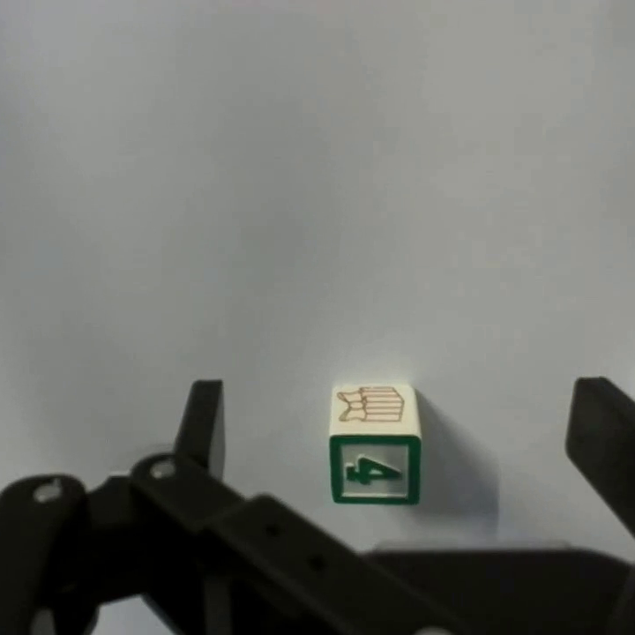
<question>In the real world, how wide is the cube at pixel (x=374, y=420)? No need to be exact. Spell it out.</question>
<answer>Three centimetres.</answer>
<question>How long is the cube at pixel (x=374, y=420) from one end to the other? No need to be exact. Spell it out.</question>
<answer>Four centimetres.</answer>
